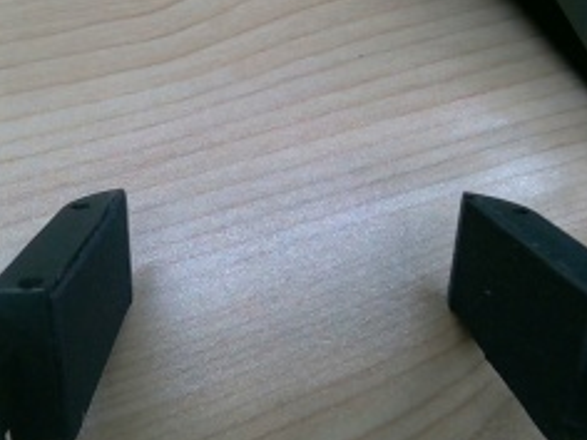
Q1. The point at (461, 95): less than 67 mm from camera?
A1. no

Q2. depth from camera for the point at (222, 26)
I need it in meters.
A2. 0.141

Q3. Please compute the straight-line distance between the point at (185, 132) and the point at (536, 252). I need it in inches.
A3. 3.1

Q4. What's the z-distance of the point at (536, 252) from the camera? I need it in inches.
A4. 2.9

